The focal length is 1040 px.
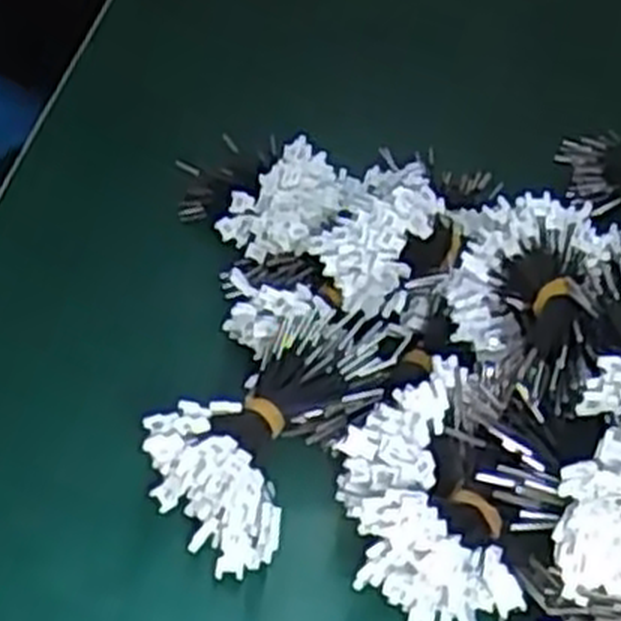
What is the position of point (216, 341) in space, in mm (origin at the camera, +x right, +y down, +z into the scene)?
(-38, 13, 420)

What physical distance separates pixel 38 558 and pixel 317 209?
0.183 m

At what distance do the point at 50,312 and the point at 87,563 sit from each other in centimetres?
14.0

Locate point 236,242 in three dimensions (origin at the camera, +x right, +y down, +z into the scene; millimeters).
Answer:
(-32, -28, 437)

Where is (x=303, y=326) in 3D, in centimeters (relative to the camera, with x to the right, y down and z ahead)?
(-0.3, 0.6, 38.3)

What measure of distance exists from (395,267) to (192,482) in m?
0.112

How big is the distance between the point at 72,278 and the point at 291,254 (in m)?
0.100

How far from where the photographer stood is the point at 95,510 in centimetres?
34.9

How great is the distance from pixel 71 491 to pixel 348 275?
0.429 ft

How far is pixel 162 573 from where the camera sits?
12.82 inches

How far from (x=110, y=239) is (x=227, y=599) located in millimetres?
209

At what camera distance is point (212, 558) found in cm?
33.1

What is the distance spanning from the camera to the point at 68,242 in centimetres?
47.3

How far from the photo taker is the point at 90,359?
41.6 centimetres

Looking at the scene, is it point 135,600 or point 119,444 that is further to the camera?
point 119,444

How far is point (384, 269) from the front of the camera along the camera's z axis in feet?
1.267

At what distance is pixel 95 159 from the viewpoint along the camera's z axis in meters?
0.534

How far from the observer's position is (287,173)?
1.434 ft

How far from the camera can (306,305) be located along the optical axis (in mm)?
386
